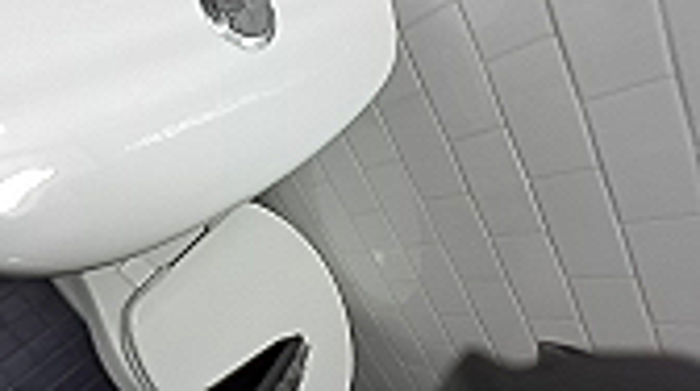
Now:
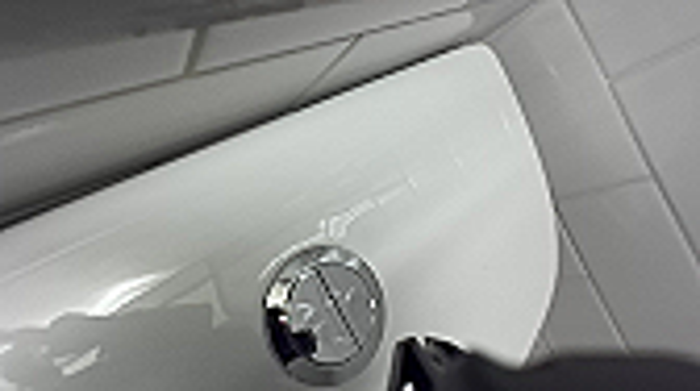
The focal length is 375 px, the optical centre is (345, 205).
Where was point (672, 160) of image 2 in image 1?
out of view
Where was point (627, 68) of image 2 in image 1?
out of view
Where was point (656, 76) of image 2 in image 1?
out of view
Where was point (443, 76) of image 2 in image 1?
out of view
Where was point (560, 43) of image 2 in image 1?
out of view
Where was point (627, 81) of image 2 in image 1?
out of view
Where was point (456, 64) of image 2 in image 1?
out of view
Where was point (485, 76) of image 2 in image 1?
out of view
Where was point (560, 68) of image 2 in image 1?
out of view
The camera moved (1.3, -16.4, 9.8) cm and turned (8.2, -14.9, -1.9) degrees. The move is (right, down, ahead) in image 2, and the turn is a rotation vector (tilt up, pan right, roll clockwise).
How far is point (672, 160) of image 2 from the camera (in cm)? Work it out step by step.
In image 1: out of view, so can't triangulate
Estimated depth ≈ 29.3 cm
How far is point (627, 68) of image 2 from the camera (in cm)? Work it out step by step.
In image 1: out of view, so can't triangulate
Estimated depth ≈ 29.2 cm
